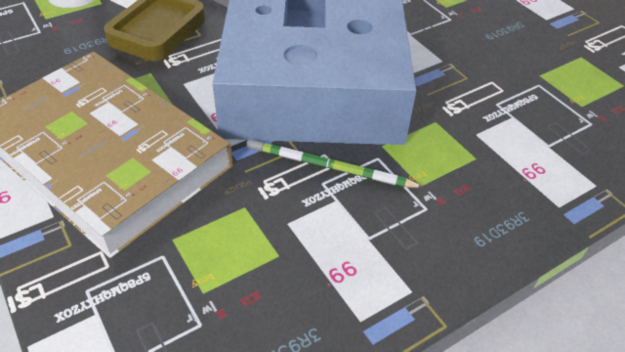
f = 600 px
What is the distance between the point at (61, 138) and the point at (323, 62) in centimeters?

Approx. 21.0 cm

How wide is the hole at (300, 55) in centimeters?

Approx. 2.7 cm

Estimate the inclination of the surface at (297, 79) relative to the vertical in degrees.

Approx. 90°

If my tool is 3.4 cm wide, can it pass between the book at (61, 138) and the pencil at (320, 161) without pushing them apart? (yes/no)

No

